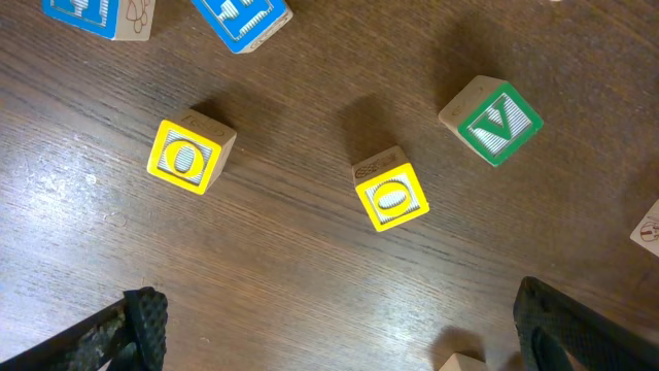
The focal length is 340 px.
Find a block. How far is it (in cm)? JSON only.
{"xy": [488, 114], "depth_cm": 15.3}
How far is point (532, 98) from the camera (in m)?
0.180
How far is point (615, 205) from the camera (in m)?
0.205
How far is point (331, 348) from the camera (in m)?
0.255
